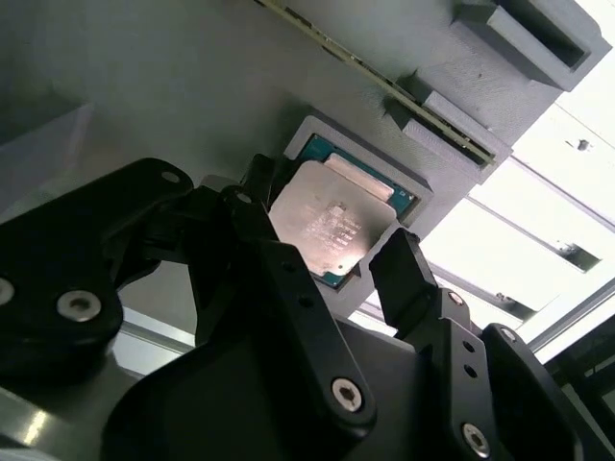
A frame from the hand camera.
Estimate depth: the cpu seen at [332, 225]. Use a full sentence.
The depth of the cpu seen at [332, 225] is 5.8 in.
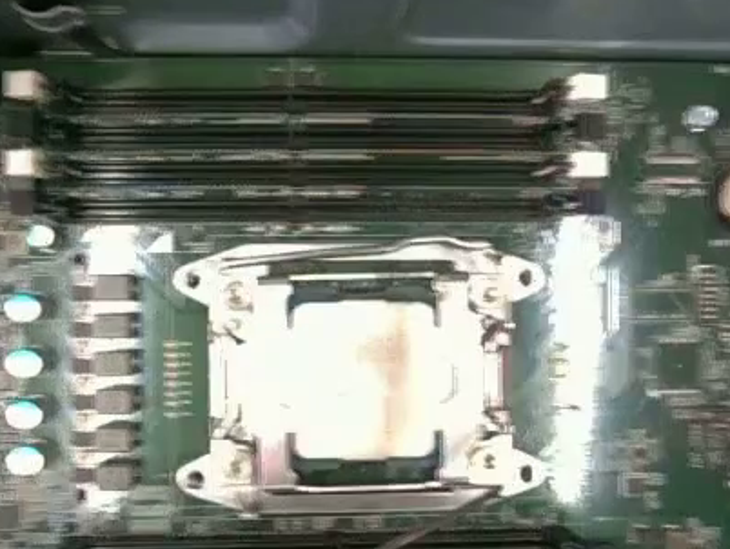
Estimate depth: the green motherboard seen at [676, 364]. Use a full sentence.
The depth of the green motherboard seen at [676, 364] is 8.4 in.
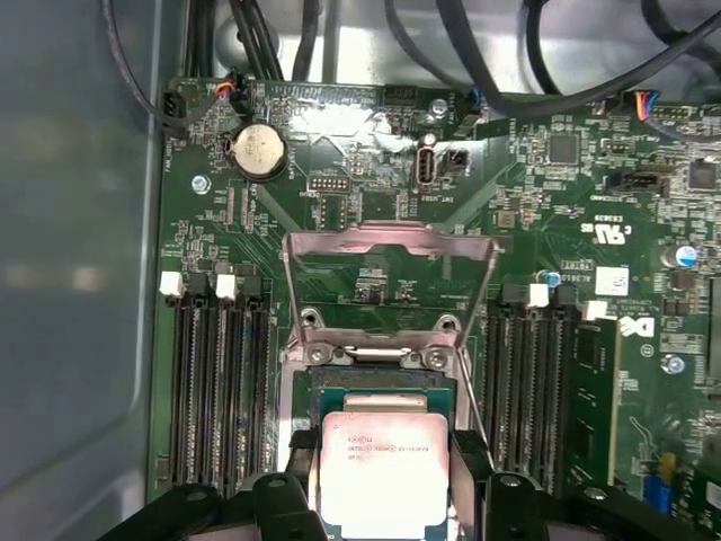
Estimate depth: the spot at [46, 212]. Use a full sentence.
The depth of the spot at [46, 212] is 4.7 in.
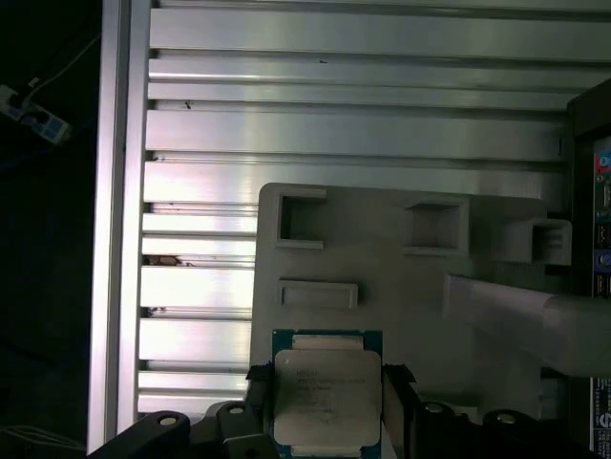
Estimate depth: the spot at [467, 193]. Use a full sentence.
The depth of the spot at [467, 193] is 11.1 in.
